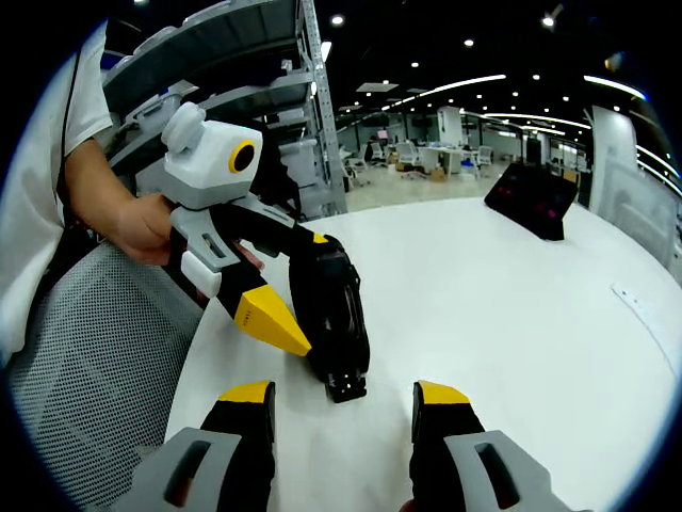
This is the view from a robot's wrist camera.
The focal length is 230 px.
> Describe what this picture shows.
A person holds a white and grey gripper with yellow tips around a black object on a white table, with shelves and a large office space in the background.
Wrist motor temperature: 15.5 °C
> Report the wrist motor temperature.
The wrist motor temperature is 15.5 °C.
> Could you work out the distance between the spot at (313, 124) and the point located at (347, 382) in centimeters? Roughly is fine. Format: JSON
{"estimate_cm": 151}
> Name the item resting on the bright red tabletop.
The tabletop is white; a black object rests on it.
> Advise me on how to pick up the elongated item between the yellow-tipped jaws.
Grip it gently around its middle.
